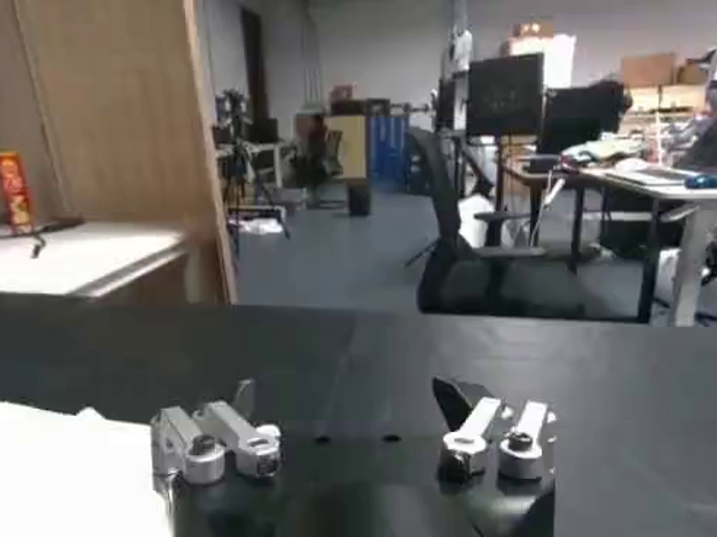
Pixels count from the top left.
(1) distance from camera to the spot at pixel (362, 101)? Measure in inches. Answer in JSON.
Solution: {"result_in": 280}
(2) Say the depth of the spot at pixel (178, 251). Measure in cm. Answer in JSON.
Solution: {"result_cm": 116}
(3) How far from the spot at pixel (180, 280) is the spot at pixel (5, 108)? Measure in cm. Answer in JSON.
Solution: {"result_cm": 94}
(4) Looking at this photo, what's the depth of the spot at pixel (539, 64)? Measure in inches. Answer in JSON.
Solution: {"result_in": 82}
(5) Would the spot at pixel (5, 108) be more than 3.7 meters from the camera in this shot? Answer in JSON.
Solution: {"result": false}
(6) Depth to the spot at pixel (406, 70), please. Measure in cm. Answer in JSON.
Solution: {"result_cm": 695}
